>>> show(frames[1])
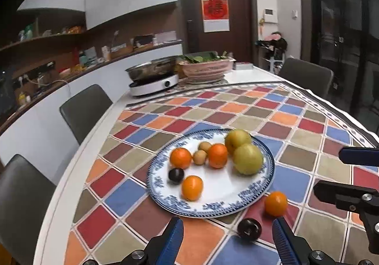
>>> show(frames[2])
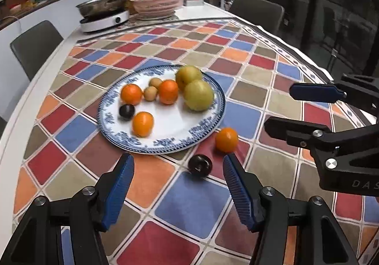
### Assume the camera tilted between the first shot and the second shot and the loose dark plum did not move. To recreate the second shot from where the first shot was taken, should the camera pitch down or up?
down

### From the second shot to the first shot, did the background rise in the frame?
no

